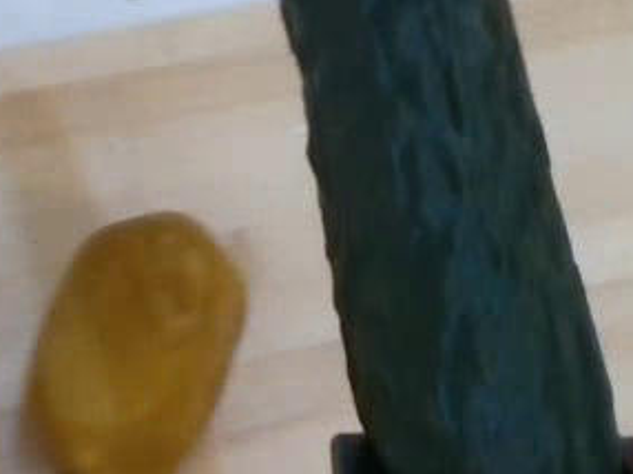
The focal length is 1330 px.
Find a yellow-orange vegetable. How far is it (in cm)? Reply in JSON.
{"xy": [144, 322], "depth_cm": 39.0}
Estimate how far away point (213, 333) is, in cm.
40.2
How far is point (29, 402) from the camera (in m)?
0.393
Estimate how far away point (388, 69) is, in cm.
15.7
